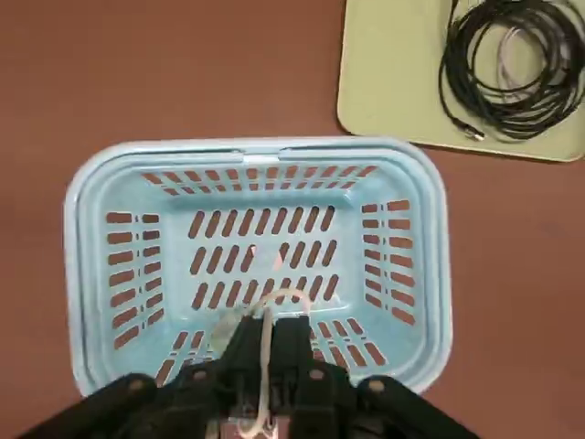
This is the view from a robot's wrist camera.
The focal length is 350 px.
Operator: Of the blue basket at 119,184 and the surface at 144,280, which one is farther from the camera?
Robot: The more distant is the surface at 144,280.
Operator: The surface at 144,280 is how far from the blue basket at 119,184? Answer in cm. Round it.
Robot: My estimate is 12 cm.
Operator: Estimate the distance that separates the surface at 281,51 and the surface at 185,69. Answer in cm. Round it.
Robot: 13 cm or so.
